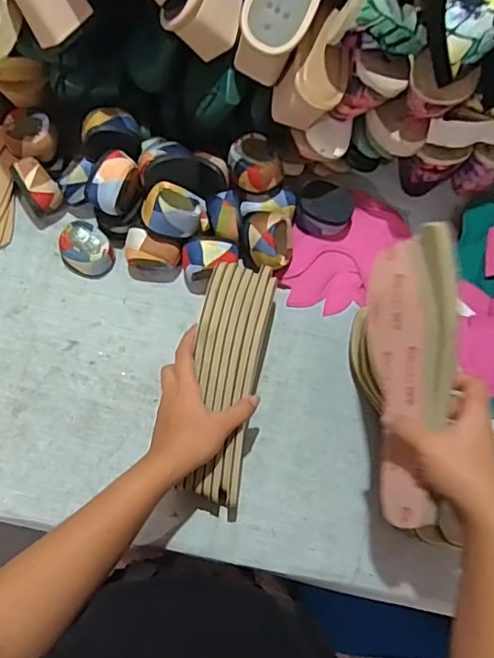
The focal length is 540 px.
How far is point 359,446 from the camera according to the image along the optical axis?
577mm

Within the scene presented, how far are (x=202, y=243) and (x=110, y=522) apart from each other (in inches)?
12.40

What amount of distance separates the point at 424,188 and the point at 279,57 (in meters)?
0.237

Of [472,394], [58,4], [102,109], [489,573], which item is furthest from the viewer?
[102,109]

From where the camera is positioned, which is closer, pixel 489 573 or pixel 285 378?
pixel 489 573

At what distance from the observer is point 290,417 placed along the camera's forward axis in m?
0.579

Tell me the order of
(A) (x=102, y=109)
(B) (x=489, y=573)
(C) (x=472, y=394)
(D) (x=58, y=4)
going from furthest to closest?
(A) (x=102, y=109), (D) (x=58, y=4), (C) (x=472, y=394), (B) (x=489, y=573)

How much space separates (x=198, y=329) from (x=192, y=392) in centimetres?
6.4

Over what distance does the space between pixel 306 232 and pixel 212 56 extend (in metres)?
0.213

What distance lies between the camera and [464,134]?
0.584 meters

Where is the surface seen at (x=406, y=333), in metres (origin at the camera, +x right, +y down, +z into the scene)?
(0.128, 0.006, 0.454)

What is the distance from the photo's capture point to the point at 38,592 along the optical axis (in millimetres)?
338

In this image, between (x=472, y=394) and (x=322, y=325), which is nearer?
(x=472, y=394)

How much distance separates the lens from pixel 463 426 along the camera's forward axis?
1.311 ft

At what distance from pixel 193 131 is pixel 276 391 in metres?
0.297

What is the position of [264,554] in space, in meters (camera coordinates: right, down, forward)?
(0.017, 0.229, 0.522)

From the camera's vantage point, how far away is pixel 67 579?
13.94 inches

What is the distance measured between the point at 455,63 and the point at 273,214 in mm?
201

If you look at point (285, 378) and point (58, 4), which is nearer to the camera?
point (58, 4)

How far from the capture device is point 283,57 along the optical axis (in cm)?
53.4

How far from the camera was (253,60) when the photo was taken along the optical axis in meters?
0.533

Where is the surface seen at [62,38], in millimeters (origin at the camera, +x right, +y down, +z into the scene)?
(-167, -255, 499)

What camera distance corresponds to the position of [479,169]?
2.068 ft
